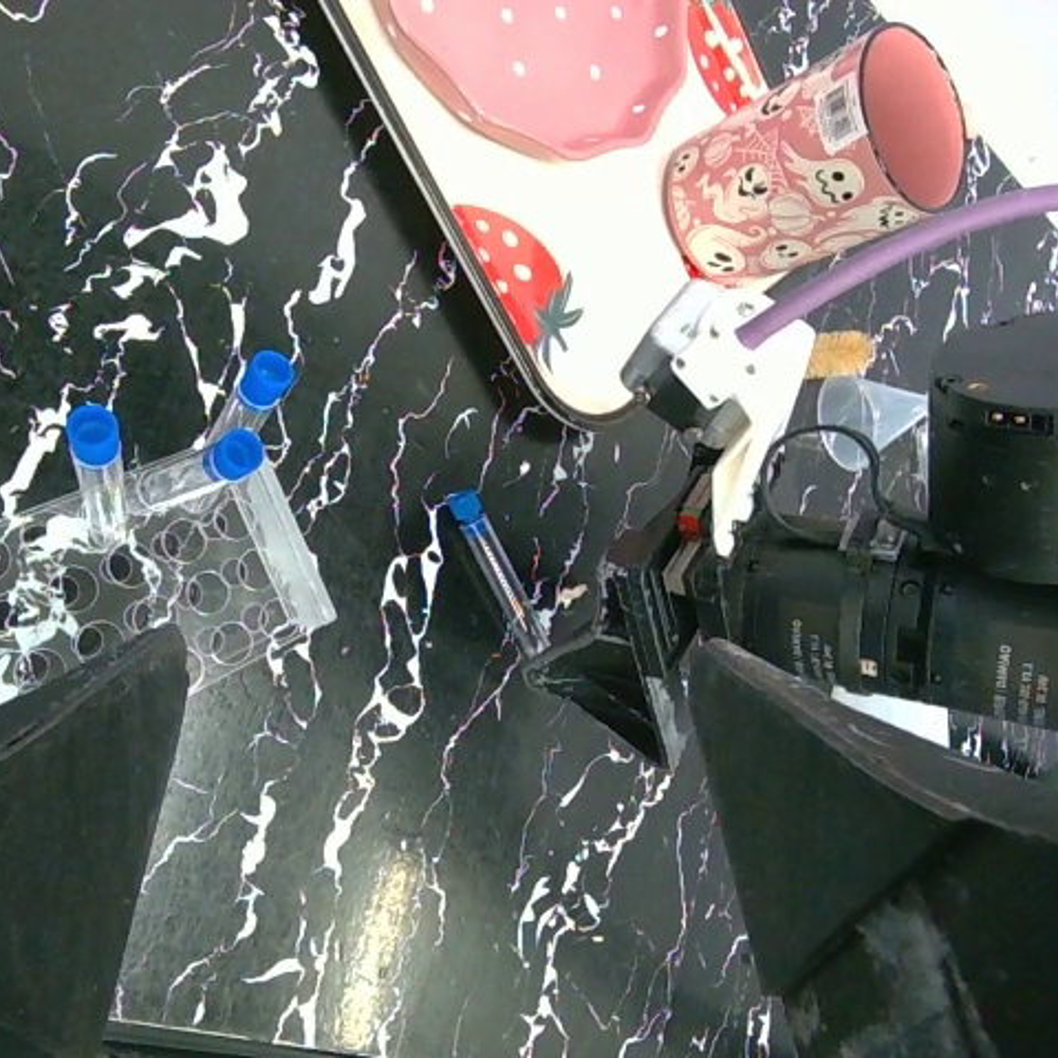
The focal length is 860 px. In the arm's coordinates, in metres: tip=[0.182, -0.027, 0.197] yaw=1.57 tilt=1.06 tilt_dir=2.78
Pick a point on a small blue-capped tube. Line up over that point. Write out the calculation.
Small blue-capped tube: pixel (93, 430)
Spot straight below the gripper: (165, 628)
Gap right in the image: about -0.042 m
Gap up in the image: about 0.052 m
Image right, in the arm's axes = (cos(yaw), sin(yaw)) = (cos(1.57), sin(1.57)) = (0.001, 1.000)
Image up, in the arm's axes = (-sin(yaw), cos(yaw)) = (-1.000, 0.001)
Move = gap right * image right + gap up * image up = -0.042 * (0.001, 1.000) + 0.052 * (-1.000, 0.001) = (-0.052, -0.042) m
Goal = tip + move = (0.182, -0.027) + (-0.052, -0.042) = (0.130, -0.069) m
Distance to move = sqrt((-0.052)^2 + (-0.042)^2) = 0.067 m
Lined up to begin with (within 0.02 m)? 0.067 >= 0.02, so no
